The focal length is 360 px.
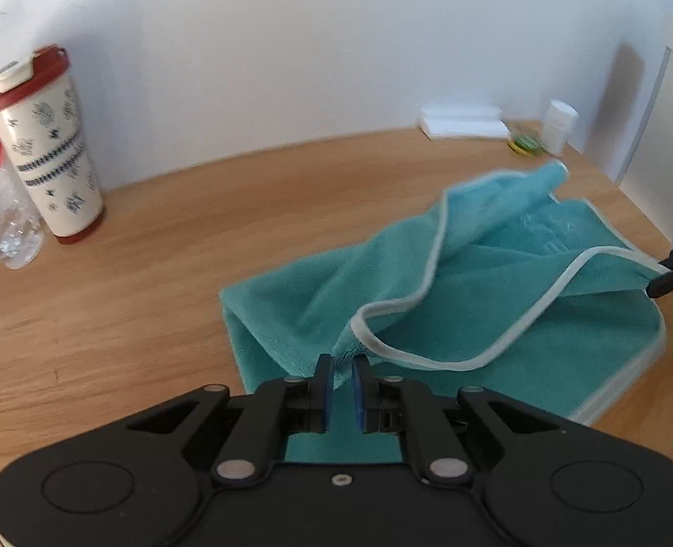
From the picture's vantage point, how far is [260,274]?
0.905ft

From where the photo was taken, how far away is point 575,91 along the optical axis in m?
0.446

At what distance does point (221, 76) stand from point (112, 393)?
11.65 inches

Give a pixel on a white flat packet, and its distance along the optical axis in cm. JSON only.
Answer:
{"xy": [463, 123], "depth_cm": 42.2}

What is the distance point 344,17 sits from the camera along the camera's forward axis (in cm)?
30.2

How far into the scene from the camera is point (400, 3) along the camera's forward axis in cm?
30.2

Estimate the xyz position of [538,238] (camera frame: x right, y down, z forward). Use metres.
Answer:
(0.175, -0.031, 0.285)

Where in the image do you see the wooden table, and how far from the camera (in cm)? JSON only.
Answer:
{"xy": [124, 281], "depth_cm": 27.3}

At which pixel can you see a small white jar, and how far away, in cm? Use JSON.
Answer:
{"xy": [558, 127], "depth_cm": 37.2}

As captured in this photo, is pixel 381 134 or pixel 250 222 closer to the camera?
pixel 250 222

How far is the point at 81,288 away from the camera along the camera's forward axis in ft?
0.880

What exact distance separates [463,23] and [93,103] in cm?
40.7

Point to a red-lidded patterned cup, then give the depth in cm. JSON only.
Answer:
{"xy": [46, 144], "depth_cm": 21.1}

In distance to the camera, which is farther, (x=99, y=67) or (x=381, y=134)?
(x=381, y=134)

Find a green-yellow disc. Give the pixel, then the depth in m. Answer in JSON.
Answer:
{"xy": [528, 143], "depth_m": 0.400}

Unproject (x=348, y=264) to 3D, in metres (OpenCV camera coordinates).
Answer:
(0.008, -0.006, 0.256)

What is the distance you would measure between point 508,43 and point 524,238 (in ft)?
0.927

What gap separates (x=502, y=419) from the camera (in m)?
0.081

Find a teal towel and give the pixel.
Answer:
[499,290]

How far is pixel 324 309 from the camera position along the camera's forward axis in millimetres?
237

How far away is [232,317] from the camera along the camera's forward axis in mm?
240

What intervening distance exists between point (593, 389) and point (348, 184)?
0.912 ft

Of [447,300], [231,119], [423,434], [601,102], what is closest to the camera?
[423,434]
